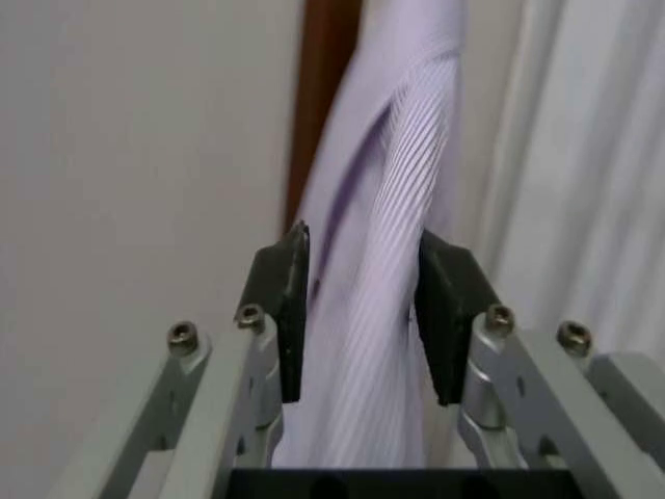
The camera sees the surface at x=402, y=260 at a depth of 0.120 metres.
